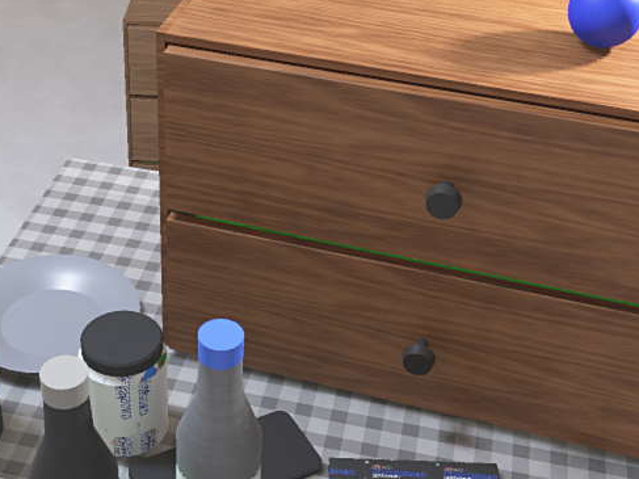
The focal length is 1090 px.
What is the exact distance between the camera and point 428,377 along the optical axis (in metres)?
0.96

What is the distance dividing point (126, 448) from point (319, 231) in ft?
0.79

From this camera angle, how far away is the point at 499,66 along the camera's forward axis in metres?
0.82

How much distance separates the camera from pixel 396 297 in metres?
0.92

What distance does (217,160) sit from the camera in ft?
2.88

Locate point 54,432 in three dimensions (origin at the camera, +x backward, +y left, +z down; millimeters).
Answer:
(-685, 167, 121)

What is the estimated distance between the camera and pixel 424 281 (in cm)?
89.9

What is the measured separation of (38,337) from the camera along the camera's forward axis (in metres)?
1.02

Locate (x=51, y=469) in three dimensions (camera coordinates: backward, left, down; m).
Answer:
(-0.698, 0.171, 0.147)

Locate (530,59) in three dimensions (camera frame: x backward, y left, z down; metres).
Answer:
(-0.834, -0.160, -0.136)

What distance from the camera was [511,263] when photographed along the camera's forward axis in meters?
0.87

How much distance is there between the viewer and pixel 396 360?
0.96 metres

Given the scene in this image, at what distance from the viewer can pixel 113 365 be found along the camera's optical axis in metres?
0.86

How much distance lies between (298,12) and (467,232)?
0.22 meters
